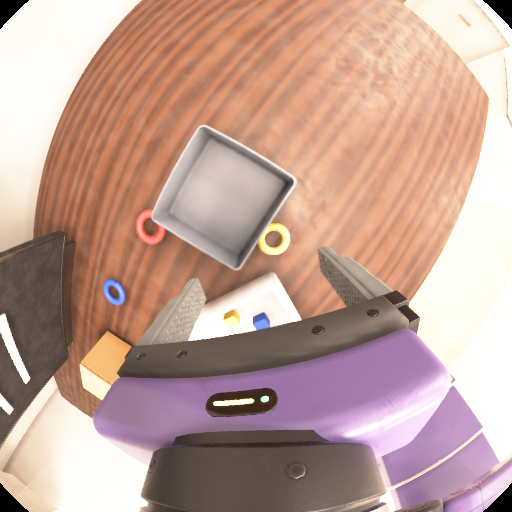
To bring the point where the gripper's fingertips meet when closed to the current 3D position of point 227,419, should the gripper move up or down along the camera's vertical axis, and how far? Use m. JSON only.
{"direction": "down", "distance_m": 0.022}

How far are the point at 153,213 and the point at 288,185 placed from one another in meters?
0.209

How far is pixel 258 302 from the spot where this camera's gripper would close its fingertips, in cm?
20.2

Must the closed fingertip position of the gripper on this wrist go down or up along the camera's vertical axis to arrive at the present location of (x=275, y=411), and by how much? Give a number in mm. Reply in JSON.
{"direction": "down", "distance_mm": 19}

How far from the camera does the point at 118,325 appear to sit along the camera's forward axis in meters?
0.430

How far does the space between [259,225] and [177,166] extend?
16.4cm

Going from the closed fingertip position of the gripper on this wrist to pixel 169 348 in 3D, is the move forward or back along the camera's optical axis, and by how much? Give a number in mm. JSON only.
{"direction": "back", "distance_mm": 112}

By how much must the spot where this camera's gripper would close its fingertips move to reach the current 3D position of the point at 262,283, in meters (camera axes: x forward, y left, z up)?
(0.161, -0.008, -0.029)

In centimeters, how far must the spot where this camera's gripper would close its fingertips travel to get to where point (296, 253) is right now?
19.7

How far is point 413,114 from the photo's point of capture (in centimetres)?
27.1

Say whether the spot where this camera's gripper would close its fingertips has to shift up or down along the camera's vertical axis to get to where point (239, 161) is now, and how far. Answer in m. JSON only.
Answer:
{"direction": "up", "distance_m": 0.173}

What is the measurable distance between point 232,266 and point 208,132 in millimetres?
208

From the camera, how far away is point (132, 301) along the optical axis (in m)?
0.405

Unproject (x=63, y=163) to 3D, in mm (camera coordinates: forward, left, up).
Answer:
(300, 457, 219)

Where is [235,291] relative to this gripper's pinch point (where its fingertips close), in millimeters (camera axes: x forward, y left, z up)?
(191, 41, -48)

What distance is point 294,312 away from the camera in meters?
0.358

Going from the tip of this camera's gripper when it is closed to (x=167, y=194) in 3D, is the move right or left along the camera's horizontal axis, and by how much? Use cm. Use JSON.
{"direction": "left", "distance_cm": 13.9}

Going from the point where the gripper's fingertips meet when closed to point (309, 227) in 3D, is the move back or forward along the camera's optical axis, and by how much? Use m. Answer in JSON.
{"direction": "forward", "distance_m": 0.168}

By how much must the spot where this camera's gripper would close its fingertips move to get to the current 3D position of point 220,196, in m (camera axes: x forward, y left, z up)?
(0.147, 0.063, 0.117)

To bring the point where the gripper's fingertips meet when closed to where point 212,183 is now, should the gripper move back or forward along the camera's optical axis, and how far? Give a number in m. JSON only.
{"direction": "forward", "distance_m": 0.140}
